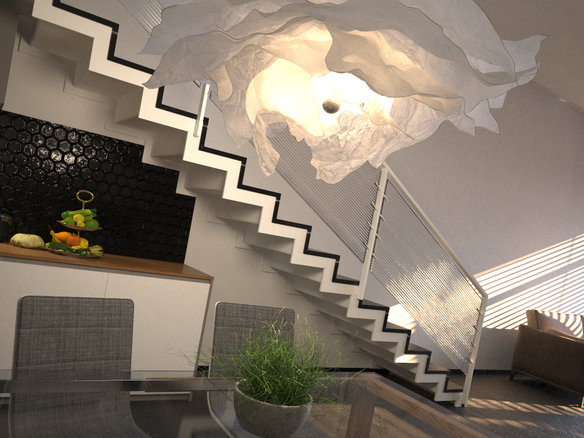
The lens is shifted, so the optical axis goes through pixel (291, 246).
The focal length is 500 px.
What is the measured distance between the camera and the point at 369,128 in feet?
5.24

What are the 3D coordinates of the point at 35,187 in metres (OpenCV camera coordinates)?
(-1.71, -0.39, 3.36)

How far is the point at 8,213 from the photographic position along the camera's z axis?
330 cm

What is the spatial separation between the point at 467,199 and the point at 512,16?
2011 millimetres

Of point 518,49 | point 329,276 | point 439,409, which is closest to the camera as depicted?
point 518,49

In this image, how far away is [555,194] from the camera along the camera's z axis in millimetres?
6564

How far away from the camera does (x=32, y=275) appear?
288cm

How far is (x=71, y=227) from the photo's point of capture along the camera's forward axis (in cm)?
315

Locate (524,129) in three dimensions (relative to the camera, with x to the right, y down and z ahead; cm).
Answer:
(279, -141, 606)

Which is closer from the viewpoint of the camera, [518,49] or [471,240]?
[518,49]

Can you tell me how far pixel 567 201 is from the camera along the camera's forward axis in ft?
22.1

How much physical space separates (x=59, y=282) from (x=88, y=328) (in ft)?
4.12

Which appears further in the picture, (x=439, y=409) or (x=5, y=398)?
(x=439, y=409)

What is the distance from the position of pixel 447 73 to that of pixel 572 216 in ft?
21.4

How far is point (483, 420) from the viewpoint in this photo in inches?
172

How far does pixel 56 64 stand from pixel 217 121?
1.19 m

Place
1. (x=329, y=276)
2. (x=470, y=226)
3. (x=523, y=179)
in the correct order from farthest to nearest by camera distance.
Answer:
1. (x=523, y=179)
2. (x=470, y=226)
3. (x=329, y=276)

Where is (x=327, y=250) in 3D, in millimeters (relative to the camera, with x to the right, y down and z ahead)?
(334, 36, 4734)

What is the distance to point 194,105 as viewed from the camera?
3.88m

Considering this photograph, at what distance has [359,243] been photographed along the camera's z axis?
3.70m

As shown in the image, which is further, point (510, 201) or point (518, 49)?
point (510, 201)

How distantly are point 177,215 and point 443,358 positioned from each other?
3.58m

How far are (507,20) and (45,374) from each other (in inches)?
176
